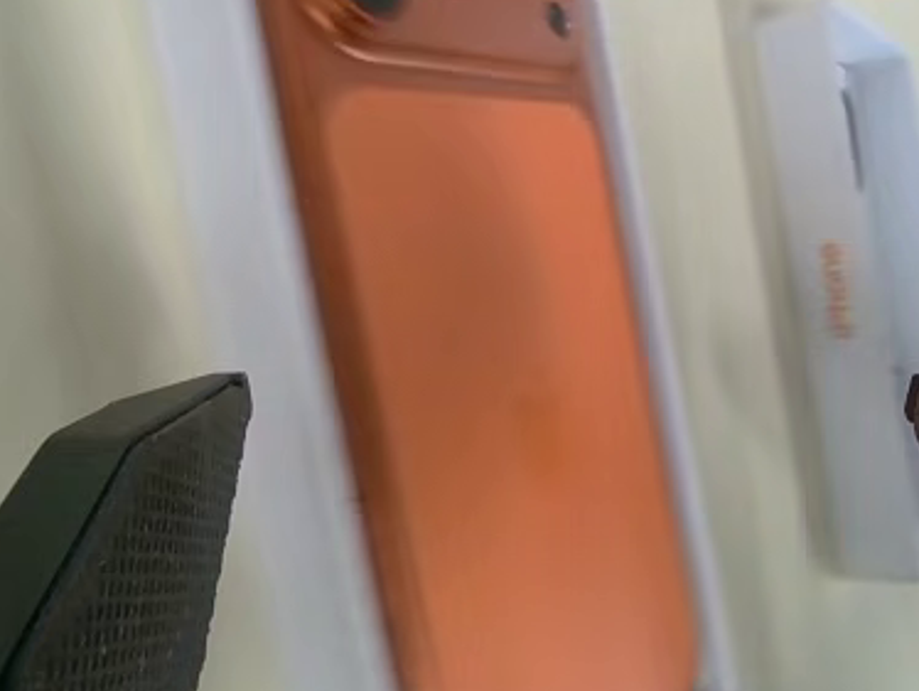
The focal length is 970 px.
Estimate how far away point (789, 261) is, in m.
0.310
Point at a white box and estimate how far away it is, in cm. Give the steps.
Location: (821, 151)
Edges: (829, 4), (916, 578)
Apparent span = sqrt((916 - 829)^2 + (578 - 4)^2) = 581 px
Real span ≈ 18.2 cm
Depth = focal length * real span / apparent span = 970 * 18.2 / 581 = 30.4 cm
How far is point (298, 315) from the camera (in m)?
0.116
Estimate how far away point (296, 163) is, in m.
0.121
